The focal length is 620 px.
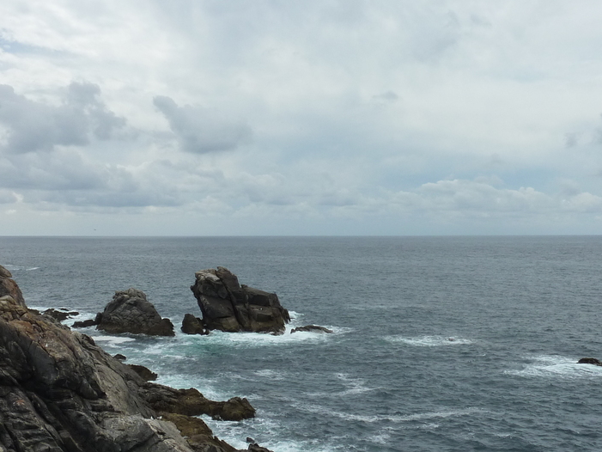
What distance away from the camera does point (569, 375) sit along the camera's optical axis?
70994 mm

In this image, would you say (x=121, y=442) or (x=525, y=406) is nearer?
(x=121, y=442)

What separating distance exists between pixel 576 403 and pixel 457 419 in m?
13.3

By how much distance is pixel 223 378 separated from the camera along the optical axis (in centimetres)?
6694

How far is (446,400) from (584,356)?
28.8 meters

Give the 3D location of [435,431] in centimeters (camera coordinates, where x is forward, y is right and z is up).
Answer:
(5320, 1161, -1792)

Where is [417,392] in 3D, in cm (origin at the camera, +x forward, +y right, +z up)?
(6454, 1214, -1755)

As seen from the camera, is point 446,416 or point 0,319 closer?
point 0,319

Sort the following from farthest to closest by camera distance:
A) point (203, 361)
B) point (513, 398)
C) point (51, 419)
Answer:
point (203, 361) > point (513, 398) > point (51, 419)

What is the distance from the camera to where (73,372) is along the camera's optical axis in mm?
38243

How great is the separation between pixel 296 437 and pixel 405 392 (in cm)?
1810

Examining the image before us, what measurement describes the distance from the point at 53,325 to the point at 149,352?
36.3 metres

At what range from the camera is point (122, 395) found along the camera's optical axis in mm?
44218

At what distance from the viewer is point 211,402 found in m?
54.7

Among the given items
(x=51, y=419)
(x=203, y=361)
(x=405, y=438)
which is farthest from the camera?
(x=203, y=361)

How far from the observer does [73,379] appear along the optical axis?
3815 cm

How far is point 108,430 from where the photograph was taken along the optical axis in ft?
122

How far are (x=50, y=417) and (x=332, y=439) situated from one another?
77.7ft

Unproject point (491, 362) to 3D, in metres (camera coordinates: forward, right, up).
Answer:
(77.51, 23.50, -17.10)

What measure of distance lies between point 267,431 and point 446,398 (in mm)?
20914

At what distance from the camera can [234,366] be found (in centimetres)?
7271

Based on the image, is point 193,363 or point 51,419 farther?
point 193,363

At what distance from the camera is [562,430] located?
5355 centimetres
